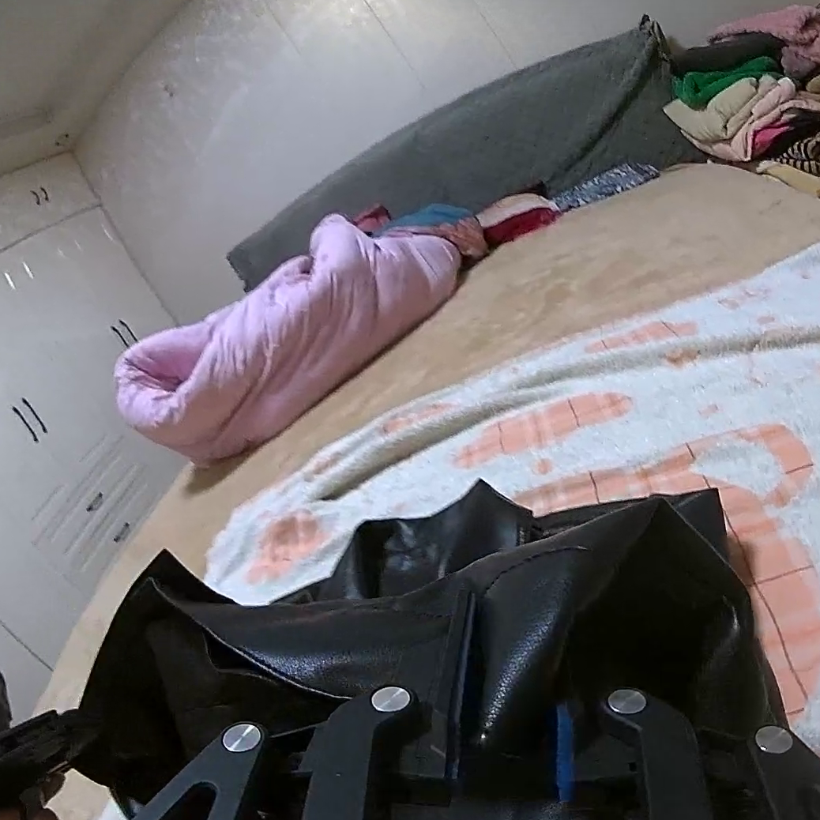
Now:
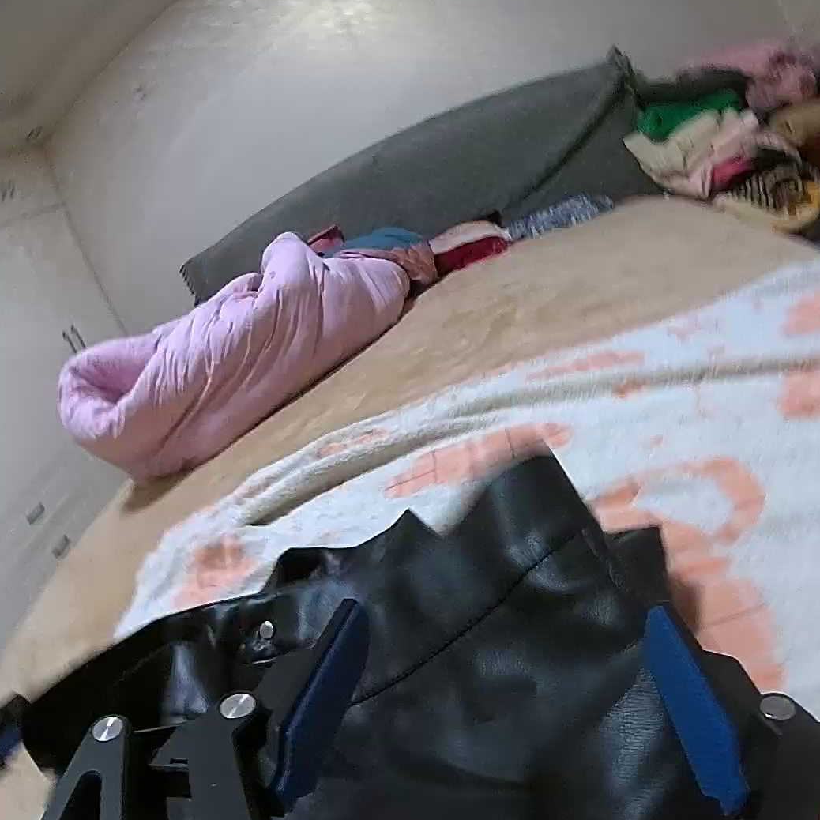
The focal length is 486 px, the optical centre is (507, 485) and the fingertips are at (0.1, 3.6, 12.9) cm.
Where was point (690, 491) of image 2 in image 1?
[744, 457]
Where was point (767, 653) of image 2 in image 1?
[814, 608]
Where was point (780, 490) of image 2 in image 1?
out of view
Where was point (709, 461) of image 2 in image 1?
[761, 428]
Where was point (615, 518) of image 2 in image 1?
[676, 482]
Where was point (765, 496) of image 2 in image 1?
[813, 461]
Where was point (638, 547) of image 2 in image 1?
[699, 509]
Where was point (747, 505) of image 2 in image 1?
[797, 470]
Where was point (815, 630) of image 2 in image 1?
out of view
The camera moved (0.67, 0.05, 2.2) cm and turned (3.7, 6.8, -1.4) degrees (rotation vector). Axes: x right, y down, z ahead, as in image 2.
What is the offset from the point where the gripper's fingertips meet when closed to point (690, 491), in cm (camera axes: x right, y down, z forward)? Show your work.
Match in image 1: (744, 457)
Lens distortion: too large to triangulate
Depth by eye ≈ 30.1 cm
Right of the camera ≈ 11.9 cm
Down from the camera ≈ 0.4 cm
From the fingertips = (right, down, depth) − fingertips = (11.9, 0.4, 30.1) − (0.1, 3.6, 12.9) = (11.8, -3.2, 17.2) cm
Would the fingertips close on that exact spot? no
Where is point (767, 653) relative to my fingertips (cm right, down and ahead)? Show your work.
Match in image 1: (814, 608)
Lens distortion: too large to triangulate
Depth by eye ≈ 19.5 cm
Right of the camera ≈ 12.2 cm
Down from the camera ≈ 7.9 cm
From the fingertips = (right, down, depth) − fingertips = (12.2, 7.9, 19.5) − (0.1, 3.6, 12.9) = (12.1, 4.3, 6.6) cm
Would the fingertips close on that exact spot? no
